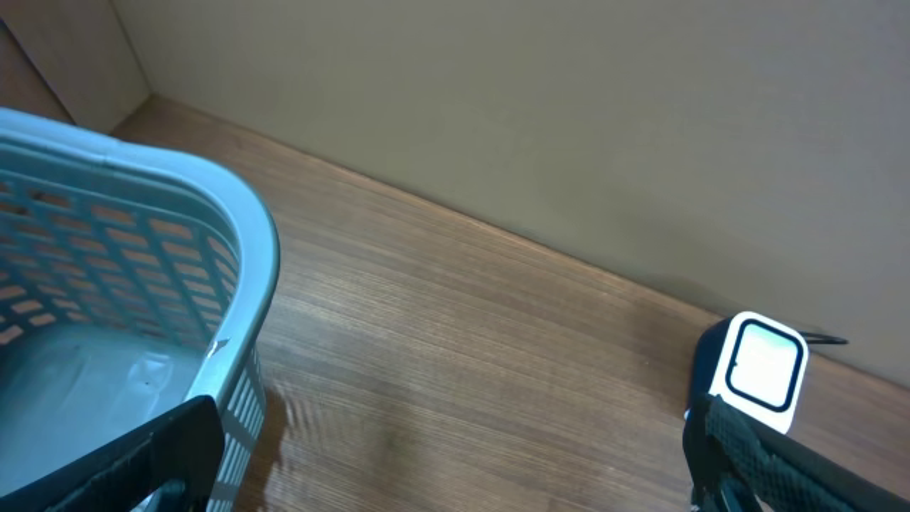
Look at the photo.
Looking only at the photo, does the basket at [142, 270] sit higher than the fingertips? yes
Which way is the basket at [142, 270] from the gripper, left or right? left
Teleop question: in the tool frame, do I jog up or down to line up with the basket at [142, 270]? down
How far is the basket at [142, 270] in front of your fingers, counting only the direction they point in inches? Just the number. 8.4
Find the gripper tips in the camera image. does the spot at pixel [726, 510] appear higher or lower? lower
